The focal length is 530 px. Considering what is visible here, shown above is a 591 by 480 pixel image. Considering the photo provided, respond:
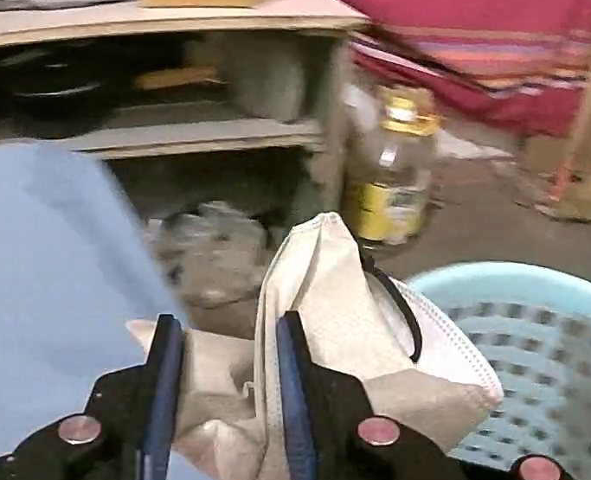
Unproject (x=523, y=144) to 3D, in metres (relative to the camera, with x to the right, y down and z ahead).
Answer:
(0.703, -0.279, 1.516)

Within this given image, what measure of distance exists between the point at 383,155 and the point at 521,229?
49.0cm

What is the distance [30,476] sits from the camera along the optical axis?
61mm

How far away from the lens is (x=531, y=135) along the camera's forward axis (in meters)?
1.468

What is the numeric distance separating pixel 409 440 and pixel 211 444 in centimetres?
4.6

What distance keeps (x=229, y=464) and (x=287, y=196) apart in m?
0.894

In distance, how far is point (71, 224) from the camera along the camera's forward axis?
349 millimetres

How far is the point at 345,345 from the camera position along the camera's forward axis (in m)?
0.118

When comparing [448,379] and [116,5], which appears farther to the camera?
[116,5]

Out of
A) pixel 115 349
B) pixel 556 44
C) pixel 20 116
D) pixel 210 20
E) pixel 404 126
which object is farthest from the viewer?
pixel 556 44

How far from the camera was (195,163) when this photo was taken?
1.037 m

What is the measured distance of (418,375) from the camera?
109 mm

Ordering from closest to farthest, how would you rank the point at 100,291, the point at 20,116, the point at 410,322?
1. the point at 410,322
2. the point at 100,291
3. the point at 20,116

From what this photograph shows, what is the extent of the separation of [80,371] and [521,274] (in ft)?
0.866

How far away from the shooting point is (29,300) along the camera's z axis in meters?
0.285

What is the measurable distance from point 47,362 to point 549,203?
4.575 ft

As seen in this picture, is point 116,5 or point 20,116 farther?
point 20,116

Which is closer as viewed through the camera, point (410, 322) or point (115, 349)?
point (410, 322)

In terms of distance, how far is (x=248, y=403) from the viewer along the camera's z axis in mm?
107

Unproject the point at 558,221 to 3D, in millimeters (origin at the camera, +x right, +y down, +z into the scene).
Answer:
(712, -37, 1318)

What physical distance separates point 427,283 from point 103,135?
600 mm

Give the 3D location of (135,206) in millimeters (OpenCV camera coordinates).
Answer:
(-282, -59, 916)

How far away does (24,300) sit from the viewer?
0.284m
